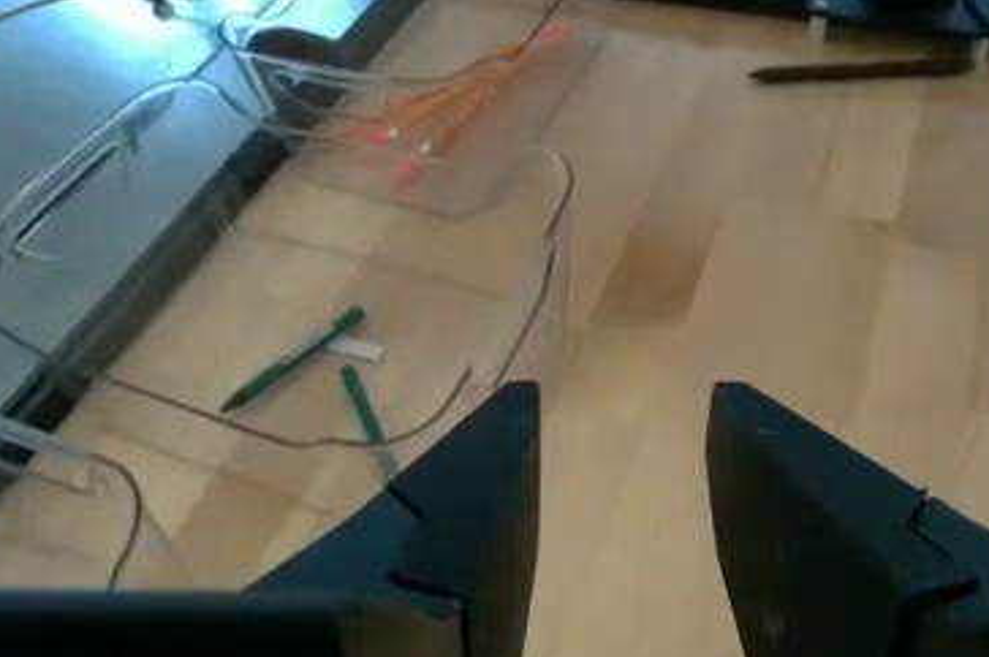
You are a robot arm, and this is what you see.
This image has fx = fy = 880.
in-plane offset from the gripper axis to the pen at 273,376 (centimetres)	15.7 to the left / 15.1 down
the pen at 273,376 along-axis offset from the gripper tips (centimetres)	32.1
